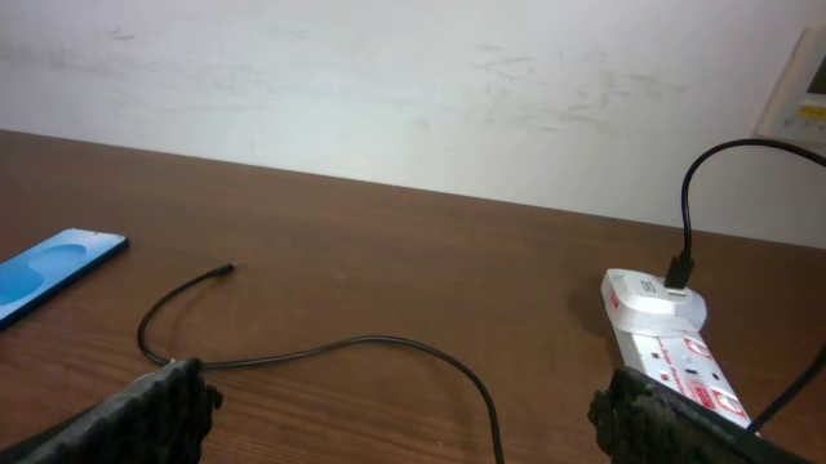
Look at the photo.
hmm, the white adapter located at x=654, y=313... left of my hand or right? right
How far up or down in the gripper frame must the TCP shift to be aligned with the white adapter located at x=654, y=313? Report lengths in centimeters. 12.7 down
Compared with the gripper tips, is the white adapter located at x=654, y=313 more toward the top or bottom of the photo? top
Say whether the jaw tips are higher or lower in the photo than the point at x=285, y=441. higher
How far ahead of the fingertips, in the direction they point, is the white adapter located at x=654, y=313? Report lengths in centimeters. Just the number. 20.5
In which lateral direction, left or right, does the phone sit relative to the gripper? left
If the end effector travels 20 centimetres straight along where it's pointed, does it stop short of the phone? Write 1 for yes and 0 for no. 1
